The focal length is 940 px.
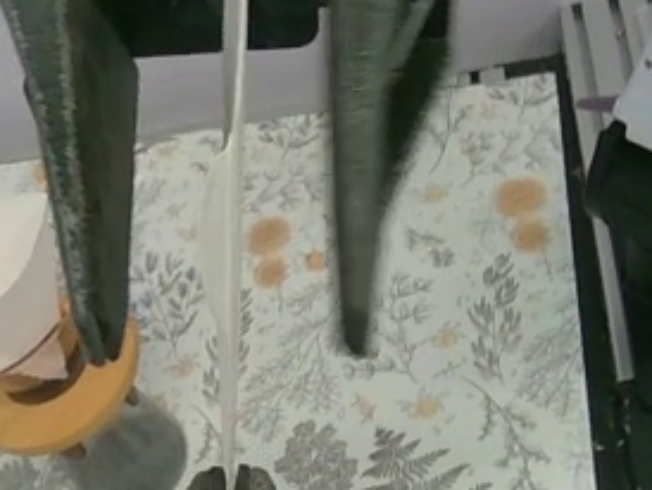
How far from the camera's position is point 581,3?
34.26 inches

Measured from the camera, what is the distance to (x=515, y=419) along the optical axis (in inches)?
24.66

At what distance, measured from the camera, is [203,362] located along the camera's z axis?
720 millimetres

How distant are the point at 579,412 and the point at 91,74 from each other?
20.98 inches

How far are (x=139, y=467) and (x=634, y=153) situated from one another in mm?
393

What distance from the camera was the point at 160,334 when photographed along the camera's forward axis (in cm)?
75.0

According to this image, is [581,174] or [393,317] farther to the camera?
[581,174]

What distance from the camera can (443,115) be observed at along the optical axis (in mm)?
827

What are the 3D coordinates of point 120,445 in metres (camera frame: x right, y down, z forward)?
(-0.155, 0.151, 0.683)

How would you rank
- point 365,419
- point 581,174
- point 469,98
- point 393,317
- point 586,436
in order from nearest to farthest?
1. point 586,436
2. point 365,419
3. point 393,317
4. point 581,174
5. point 469,98

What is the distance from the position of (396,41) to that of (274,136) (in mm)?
726

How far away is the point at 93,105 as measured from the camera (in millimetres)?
145

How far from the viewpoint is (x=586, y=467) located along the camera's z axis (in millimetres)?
593

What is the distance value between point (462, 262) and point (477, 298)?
3.6 centimetres

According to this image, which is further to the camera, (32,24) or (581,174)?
(581,174)

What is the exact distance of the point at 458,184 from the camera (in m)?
0.77

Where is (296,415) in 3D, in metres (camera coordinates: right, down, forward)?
(-0.022, 0.124, 0.669)

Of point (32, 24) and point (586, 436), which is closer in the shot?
point (32, 24)

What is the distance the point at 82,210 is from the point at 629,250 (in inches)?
21.37

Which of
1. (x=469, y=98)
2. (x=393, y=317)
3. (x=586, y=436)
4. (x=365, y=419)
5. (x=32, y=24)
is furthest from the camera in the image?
(x=469, y=98)

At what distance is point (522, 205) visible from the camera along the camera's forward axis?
2.437 feet

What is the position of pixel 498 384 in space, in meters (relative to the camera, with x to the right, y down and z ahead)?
(0.118, 0.097, 0.647)

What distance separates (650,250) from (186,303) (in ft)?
1.18
